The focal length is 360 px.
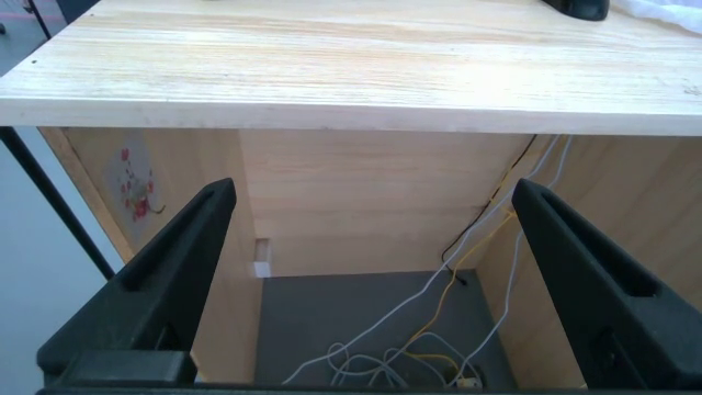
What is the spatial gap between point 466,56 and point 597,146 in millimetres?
682

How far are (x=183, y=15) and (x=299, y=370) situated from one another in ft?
3.155

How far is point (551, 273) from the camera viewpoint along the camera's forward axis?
0.110 meters

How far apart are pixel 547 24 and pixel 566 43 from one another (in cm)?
5.0

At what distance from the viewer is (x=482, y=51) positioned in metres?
0.241

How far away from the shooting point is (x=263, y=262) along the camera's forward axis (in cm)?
101.5

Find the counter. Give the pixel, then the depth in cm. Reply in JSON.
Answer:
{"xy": [329, 66], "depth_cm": 20.6}

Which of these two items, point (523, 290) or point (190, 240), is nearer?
point (190, 240)

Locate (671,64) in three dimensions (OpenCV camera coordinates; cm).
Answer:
(22.3, -9.9, 24.7)

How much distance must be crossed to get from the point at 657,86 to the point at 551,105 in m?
0.089

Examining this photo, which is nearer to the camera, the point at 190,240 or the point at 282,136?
the point at 190,240

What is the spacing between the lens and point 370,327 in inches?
43.39

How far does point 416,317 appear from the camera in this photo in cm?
113.2

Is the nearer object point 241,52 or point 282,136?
point 241,52

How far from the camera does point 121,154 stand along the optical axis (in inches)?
10.02

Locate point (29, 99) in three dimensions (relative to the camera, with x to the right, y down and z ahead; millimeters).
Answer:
(-139, -47, 157)

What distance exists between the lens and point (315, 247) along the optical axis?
108.9cm

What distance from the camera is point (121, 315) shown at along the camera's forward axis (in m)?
0.074
